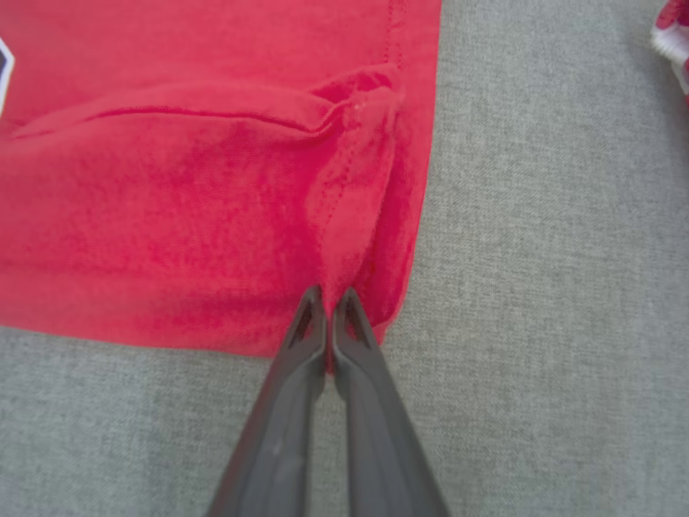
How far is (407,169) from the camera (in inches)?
4.34

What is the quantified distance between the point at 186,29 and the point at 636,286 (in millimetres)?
173

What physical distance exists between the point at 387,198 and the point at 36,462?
0.414ft

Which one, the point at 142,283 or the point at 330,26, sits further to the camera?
the point at 330,26

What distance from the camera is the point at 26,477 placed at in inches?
3.69

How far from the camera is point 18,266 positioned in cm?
10.0

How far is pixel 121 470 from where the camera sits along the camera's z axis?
95 mm

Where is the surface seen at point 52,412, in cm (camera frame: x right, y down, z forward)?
(-8.3, 4.4, 9.6)

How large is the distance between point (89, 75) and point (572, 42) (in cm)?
17.8

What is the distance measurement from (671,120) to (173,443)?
20.2 centimetres

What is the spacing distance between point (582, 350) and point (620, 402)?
0.062 feet

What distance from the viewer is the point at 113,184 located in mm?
103

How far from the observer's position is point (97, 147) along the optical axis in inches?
3.96

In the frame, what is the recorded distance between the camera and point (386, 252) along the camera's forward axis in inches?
4.13

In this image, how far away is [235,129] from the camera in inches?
4.12

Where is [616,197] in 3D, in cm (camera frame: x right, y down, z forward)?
(9.2, -2.1, 11.8)

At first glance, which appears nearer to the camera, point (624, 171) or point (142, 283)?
point (142, 283)

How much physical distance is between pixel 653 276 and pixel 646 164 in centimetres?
4.1

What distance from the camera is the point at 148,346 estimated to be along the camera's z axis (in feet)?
0.330

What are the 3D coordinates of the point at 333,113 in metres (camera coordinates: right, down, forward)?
(-0.003, -0.045, 0.110)
